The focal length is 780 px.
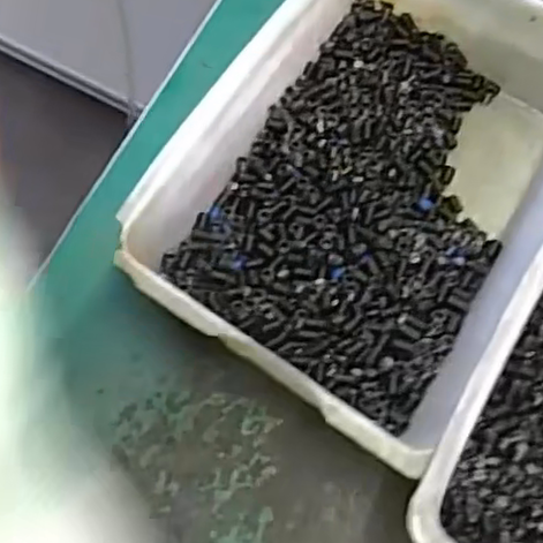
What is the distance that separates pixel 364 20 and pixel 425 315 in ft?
0.472

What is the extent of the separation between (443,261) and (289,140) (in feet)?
0.272

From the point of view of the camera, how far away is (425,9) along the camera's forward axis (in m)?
0.356

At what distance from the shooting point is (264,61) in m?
0.312

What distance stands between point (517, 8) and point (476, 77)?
0.138 feet

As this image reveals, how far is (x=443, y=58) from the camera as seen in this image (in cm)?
36.1

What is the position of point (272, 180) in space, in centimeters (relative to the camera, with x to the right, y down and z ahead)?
(0.0, -3.9, 33.4)

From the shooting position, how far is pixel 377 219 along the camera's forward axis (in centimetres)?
33.0

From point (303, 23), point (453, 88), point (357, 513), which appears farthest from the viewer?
point (453, 88)

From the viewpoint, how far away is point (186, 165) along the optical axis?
0.292 metres

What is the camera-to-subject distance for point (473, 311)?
0.316 m

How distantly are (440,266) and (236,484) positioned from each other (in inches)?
4.75

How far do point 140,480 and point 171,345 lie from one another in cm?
5.3

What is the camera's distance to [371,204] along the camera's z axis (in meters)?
0.332

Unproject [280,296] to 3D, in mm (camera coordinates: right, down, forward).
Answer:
(4, 10, 313)

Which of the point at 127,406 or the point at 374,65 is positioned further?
the point at 374,65

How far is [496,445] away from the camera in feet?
0.949

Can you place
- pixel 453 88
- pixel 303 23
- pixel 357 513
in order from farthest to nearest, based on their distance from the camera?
pixel 453 88
pixel 303 23
pixel 357 513

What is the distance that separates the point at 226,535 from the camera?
0.951 feet

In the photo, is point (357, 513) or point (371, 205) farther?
point (371, 205)

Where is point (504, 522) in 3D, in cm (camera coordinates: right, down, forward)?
(8.3, 8.9, 28.3)

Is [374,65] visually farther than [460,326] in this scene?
Yes

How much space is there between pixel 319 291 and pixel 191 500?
0.095m
